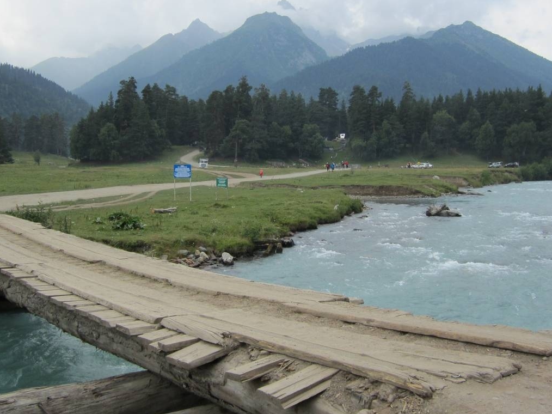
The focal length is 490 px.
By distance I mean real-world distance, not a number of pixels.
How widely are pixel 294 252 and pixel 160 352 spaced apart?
59.2 ft

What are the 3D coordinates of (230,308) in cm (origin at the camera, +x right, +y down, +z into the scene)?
(-76, 167, 823)

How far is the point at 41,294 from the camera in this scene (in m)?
8.92

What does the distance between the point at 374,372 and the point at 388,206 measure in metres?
40.8

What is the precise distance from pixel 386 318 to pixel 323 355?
6.55 feet

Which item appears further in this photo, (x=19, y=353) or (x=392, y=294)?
(x=392, y=294)

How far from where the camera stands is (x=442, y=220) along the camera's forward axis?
33920mm

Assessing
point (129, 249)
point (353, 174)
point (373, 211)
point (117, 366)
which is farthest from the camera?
point (353, 174)

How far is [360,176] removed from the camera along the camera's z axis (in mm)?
64693

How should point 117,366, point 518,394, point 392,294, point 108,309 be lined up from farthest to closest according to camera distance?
point 392,294, point 117,366, point 108,309, point 518,394

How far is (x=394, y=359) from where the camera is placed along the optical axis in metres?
5.07

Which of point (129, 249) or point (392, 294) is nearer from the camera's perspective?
point (392, 294)

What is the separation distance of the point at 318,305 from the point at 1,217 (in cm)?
1805

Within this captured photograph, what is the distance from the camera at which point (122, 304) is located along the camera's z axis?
8.00 m

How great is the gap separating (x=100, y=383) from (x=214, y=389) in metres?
1.66

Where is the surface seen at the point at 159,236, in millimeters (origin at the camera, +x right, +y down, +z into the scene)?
(-5245, 1309, 22260)

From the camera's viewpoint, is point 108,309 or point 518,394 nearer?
point 518,394

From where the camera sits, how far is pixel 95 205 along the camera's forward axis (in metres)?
31.9

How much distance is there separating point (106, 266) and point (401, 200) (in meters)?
40.3

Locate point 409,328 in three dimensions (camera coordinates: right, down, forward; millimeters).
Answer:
(1663, 1511, 6169)

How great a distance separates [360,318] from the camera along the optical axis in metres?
6.80

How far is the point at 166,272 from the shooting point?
37.3 feet

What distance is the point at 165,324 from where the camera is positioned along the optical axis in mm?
6814
